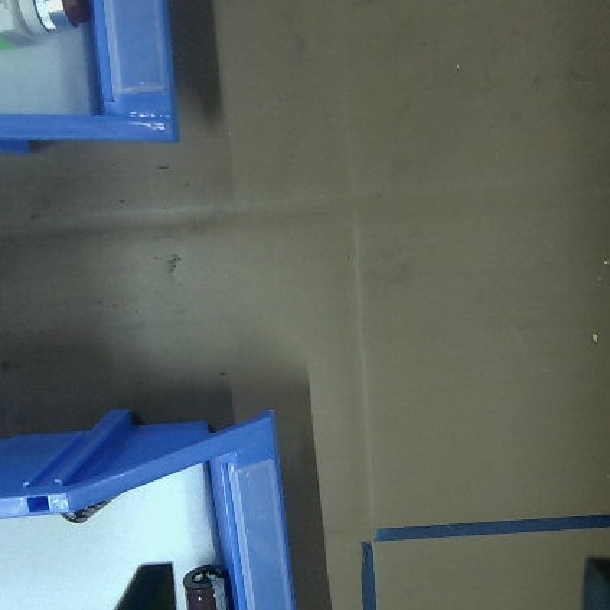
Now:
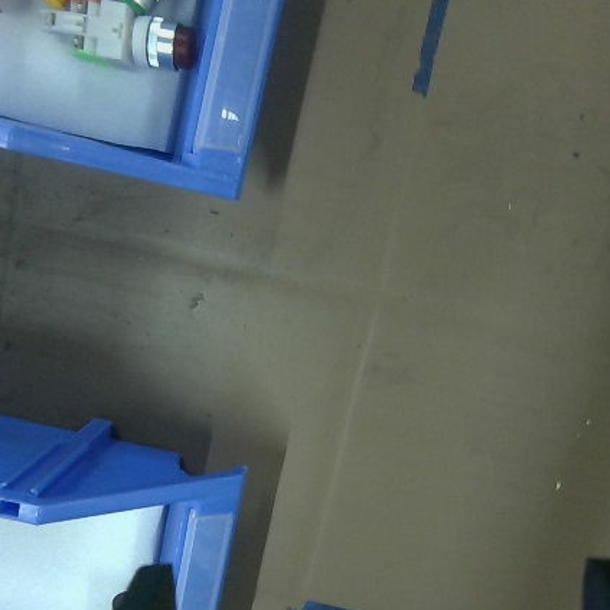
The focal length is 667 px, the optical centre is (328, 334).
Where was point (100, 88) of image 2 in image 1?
[9, 73]
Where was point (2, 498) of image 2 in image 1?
[28, 495]
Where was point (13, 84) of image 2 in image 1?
out of view
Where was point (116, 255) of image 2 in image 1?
[81, 242]
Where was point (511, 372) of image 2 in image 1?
[511, 236]
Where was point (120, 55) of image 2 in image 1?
[12, 25]
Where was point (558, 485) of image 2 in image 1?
[595, 336]
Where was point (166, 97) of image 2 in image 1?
[76, 60]
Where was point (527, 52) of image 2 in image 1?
out of view
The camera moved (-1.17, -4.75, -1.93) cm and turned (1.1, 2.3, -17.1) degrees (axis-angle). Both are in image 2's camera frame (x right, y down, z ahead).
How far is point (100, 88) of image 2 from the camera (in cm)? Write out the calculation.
Same point in image 1: (9, 73)
Lens distortion: small
With the camera's turn undone = (9, 73) rotated by (-1.1, -2.3, 17.1) degrees = (69, -4)
Parallax in y = -4 − 88 = -92 px
Pixels from centre = -4 − 334 = -338 px
Depth = (focal length × move down − pixels from centre × move ahead) ÷ parallax = (667 × (-4.75) − (-338) × (-1.93)) ÷ (-92) = (-3168.25 − 652.34) ÷ (-92) = -3820.59 ÷ (-92) = 41.5 cm
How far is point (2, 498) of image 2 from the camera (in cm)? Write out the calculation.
Same point in image 1: (28, 495)
Lens distortion: small
With the camera's turn undone = (28, 495) rotated by (-1.1, -2.3, 17.1) degrees = (-43, 410)
Parallax in y = 410 − 498 = -88 px
Pixels from centre = 410 − 334 = 76 px
Depth = (focal length × move down − pixels from centre × move ahead) ÷ parallax = (667 × (-4.75) − 76 × (-1.93)) ÷ (-88) = (-3168.25 − (-146.68)) ÷ (-88) = -3021.57 ÷ (-88) = 34.3 cm
